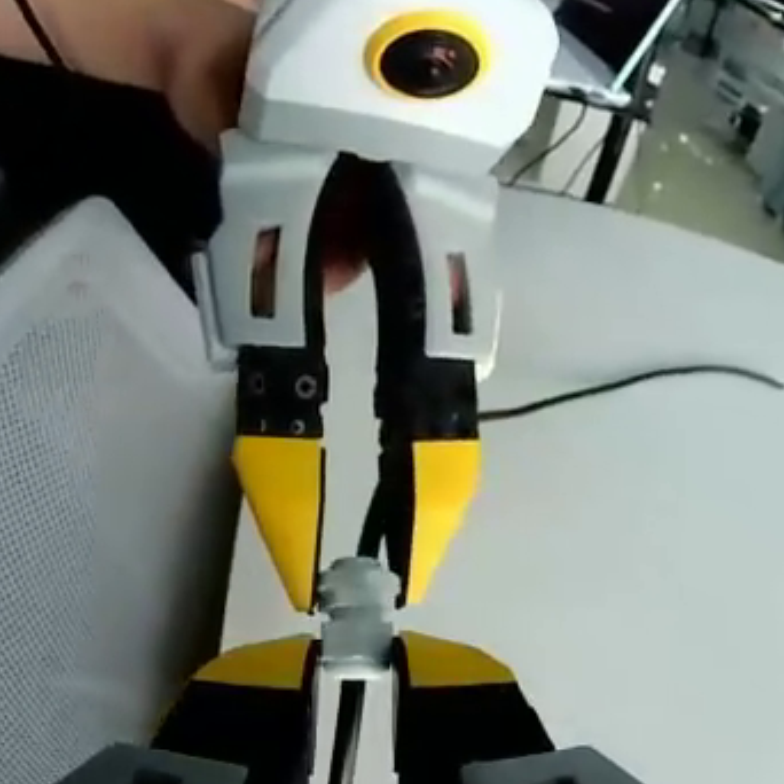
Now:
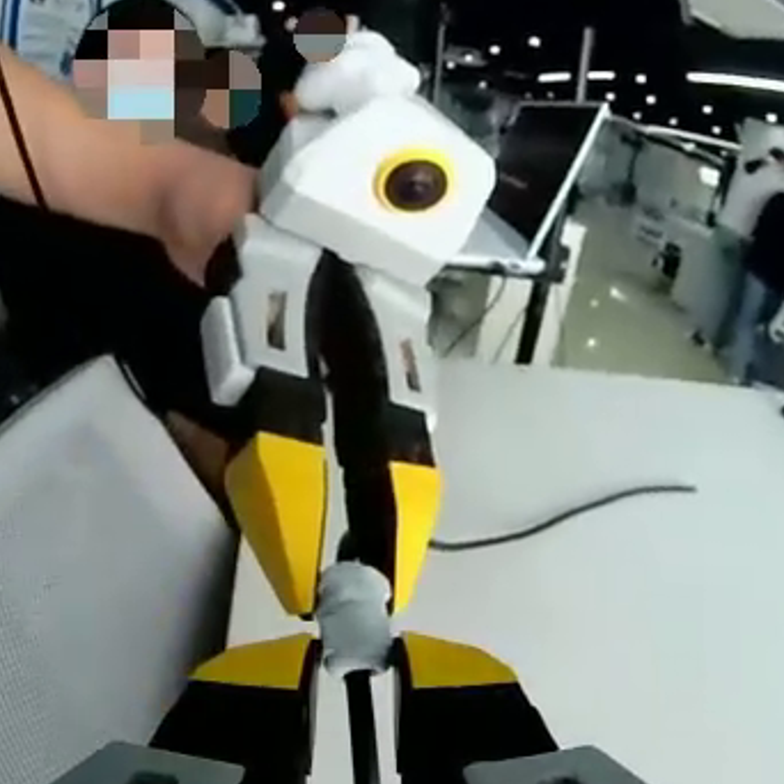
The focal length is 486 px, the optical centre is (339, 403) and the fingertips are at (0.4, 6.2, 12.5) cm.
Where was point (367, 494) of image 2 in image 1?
[393, 466]
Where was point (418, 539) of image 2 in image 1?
[439, 533]
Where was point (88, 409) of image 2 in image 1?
[77, 259]
